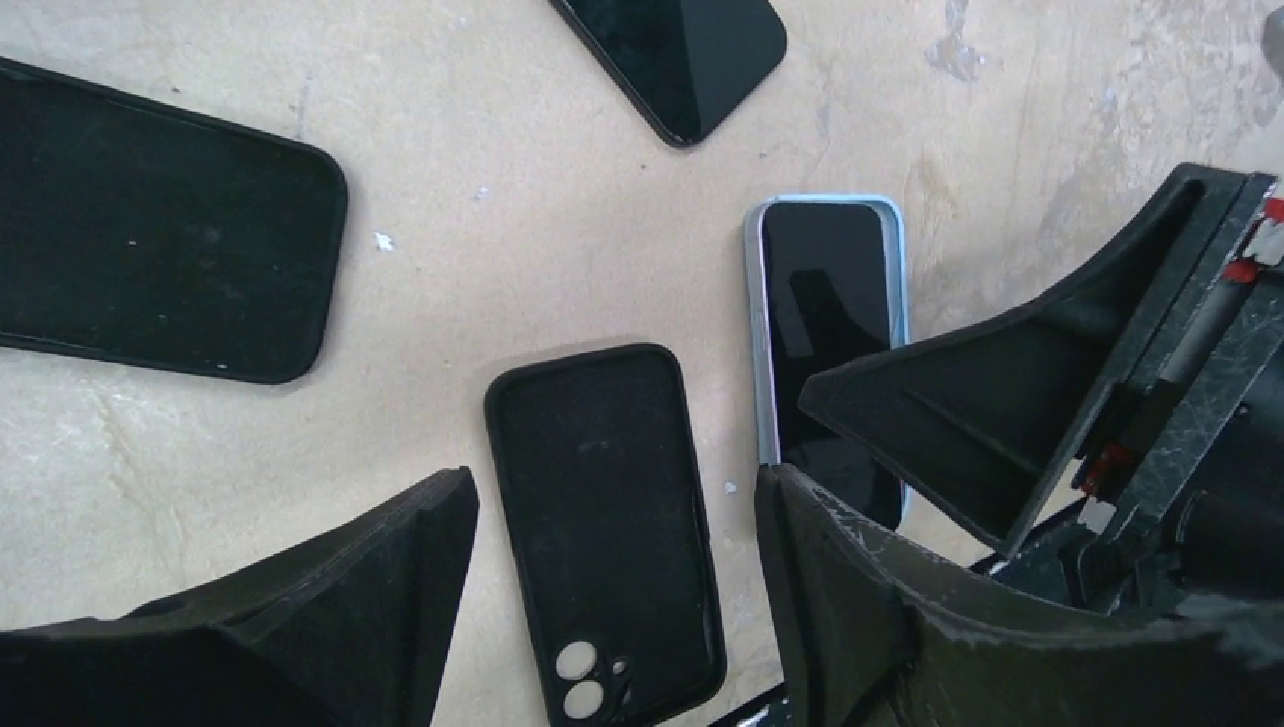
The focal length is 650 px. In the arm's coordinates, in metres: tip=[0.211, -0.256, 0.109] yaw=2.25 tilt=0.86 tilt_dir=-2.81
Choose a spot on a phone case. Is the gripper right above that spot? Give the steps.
Phone case: at (586, 412)
Spot straight below the gripper: (532, 429)
Offset right in the image: about 0.021 m
Offset up in the image: about 0.005 m
Image right, in the arm's axes = (cos(yaw), sin(yaw)) = (cos(2.25), sin(2.25)) = (-0.628, 0.778)
Image up, in the arm's axes = (-sin(yaw), cos(yaw)) = (-0.778, -0.628)
Move = offset right * image right + offset up * image up = 0.021 * (-0.628, 0.778) + 0.005 * (-0.778, -0.628) = (-0.017, 0.013) m
Target = tip + move = (0.211, -0.256) + (-0.017, 0.013) = (0.194, -0.243) m
Length of the move = sqrt((-0.017)^2 + 0.013^2) = 0.021 m
Lined up (within 0.02 m)? 0.021 >= 0.02, so no
